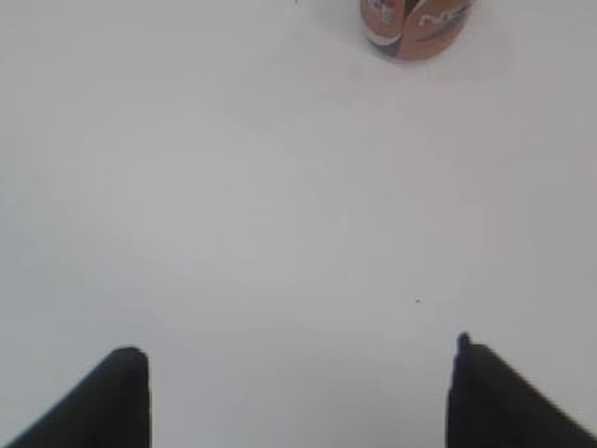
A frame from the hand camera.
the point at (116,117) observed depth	40.4 cm
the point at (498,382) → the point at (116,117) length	33.6 cm
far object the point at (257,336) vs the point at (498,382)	the point at (257,336)
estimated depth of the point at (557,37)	39.7 cm
